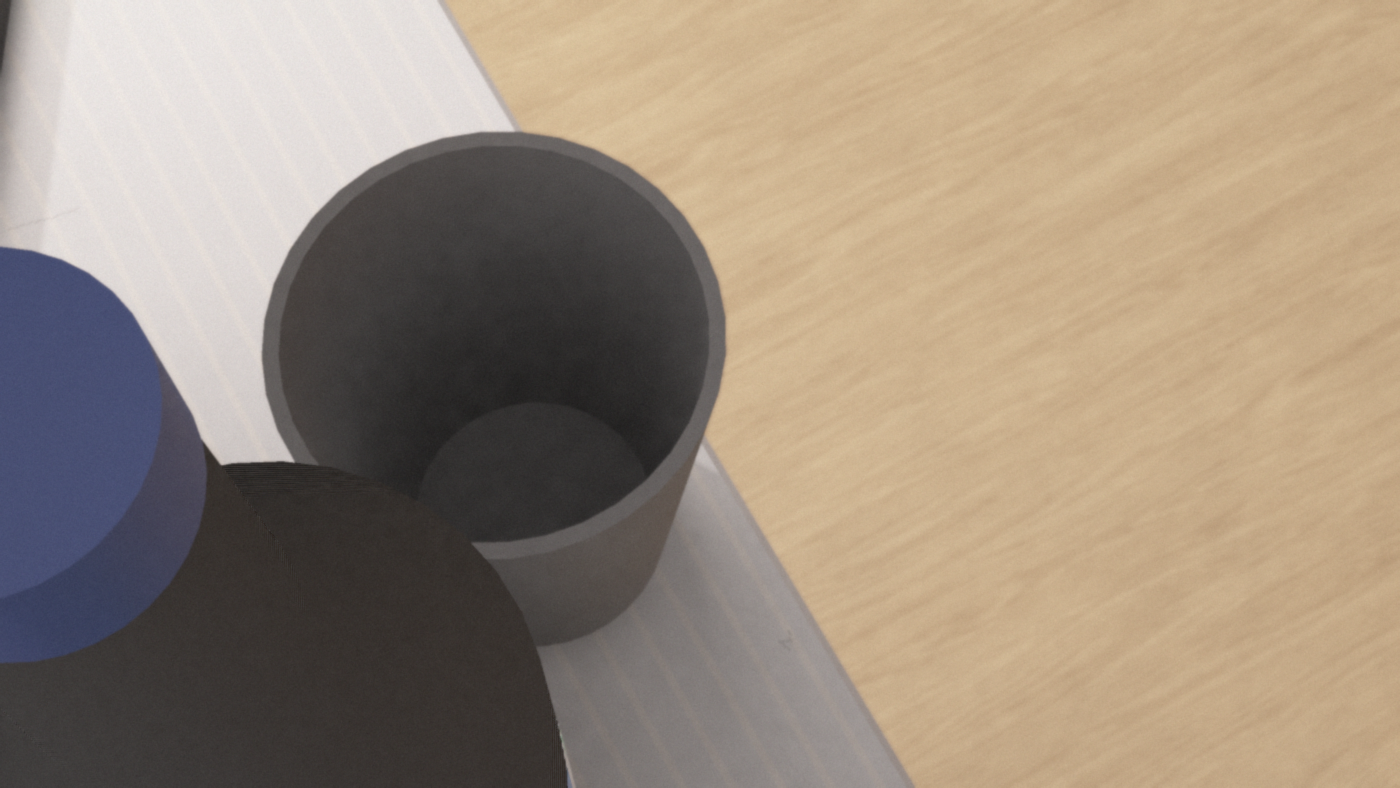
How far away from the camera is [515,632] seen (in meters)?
0.28

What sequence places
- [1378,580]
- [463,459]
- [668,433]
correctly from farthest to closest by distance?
[1378,580] > [463,459] > [668,433]

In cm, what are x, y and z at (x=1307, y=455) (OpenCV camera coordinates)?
(39.7, 4.0, 148.1)

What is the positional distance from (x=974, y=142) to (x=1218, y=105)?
173mm

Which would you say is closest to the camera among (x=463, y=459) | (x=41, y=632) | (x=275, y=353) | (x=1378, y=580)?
(x=41, y=632)

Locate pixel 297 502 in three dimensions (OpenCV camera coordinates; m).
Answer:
(-0.046, 0.012, 0.260)

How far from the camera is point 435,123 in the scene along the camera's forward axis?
0.53m

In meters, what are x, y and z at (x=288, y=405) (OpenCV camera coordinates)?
(-0.071, 0.002, 0.393)

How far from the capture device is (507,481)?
0.49 metres

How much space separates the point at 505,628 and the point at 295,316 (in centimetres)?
13.8

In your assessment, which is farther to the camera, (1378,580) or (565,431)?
(1378,580)

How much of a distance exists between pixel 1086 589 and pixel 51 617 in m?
1.31

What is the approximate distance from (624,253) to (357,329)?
0.05m

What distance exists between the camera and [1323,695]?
1.42 metres

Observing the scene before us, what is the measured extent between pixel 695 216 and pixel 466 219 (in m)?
1.12

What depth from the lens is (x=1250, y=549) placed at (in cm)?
145.7

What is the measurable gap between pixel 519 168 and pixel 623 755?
130 millimetres

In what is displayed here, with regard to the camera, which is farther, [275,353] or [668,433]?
[668,433]

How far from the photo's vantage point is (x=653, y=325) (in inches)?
17.31

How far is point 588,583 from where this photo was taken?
0.42 m

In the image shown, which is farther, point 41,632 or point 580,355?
point 580,355

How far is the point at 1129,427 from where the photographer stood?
1488 millimetres

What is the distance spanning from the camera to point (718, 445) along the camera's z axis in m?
1.49
